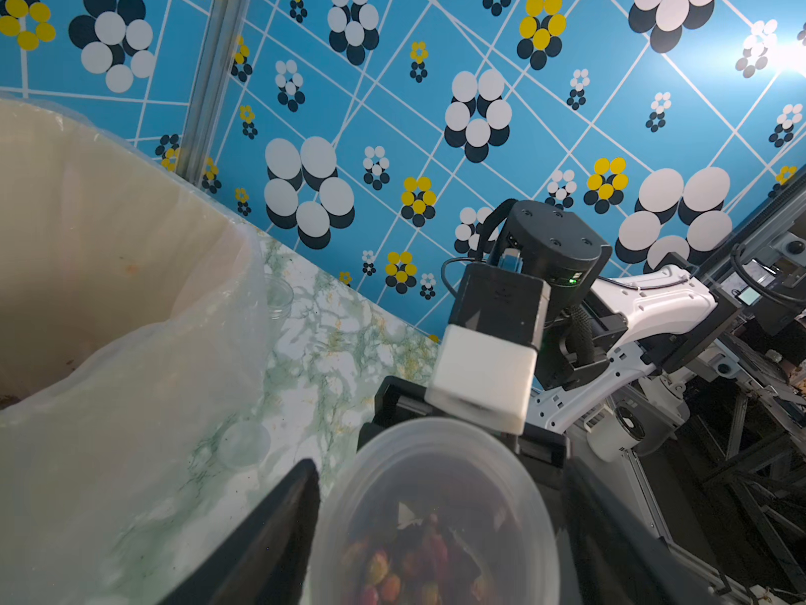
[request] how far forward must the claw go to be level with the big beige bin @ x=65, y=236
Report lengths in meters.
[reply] Roughly 0.217 meters ahead of the tips.
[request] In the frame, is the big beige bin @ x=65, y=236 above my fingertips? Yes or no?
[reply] Yes.
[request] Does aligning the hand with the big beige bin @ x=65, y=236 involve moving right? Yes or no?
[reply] No.
